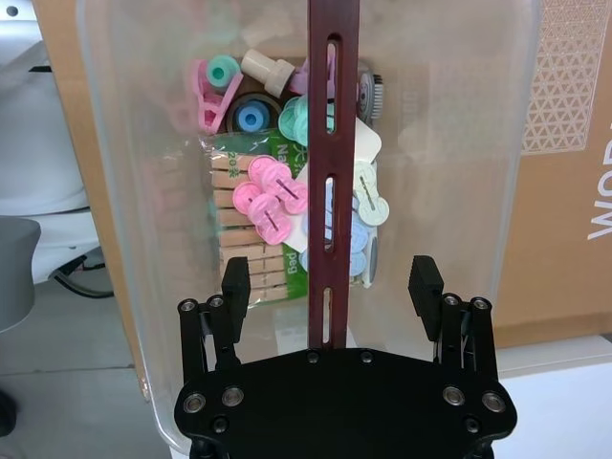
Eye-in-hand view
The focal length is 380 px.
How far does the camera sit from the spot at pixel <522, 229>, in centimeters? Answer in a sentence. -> From the viewpoint of this photo, the spot at pixel <522, 229> is 38 centimeters away.
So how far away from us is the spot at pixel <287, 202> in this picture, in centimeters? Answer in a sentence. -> The camera is separated from the spot at pixel <287, 202> by 28 centimeters.
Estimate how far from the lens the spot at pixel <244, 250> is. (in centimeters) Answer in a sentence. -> The distance between the lens and the spot at pixel <244, 250> is 30 centimeters.
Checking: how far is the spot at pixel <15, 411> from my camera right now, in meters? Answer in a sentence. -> The distance between the lens and the spot at pixel <15, 411> is 0.96 meters.
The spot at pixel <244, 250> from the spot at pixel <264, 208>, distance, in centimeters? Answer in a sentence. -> Going straight from the spot at pixel <244, 250> to the spot at pixel <264, 208> covers 5 centimeters.
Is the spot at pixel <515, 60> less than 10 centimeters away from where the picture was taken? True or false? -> False
